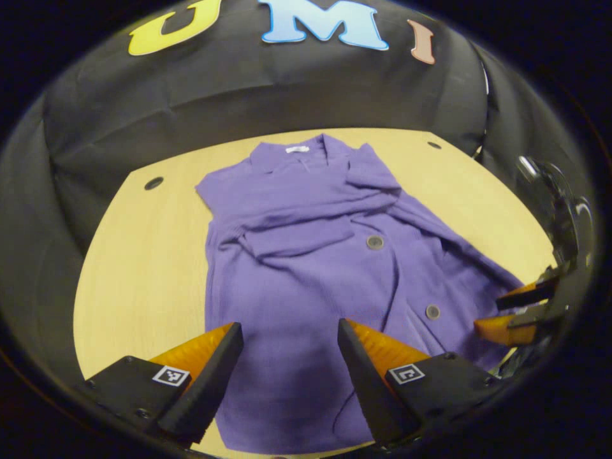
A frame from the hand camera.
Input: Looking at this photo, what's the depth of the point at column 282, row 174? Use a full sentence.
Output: From where the picture was taken, the point at column 282, row 174 is about 0.389 m away.
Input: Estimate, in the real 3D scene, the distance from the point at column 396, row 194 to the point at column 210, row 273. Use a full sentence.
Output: The 3D distance between the point at column 396, row 194 and the point at column 210, row 273 comes to 0.302 m.
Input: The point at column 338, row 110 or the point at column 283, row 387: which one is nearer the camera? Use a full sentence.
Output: From the camera's viewpoint, the closer of the point at column 338, row 110 and the point at column 283, row 387 is the point at column 283, row 387.
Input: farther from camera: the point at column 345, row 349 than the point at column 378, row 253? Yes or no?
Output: No
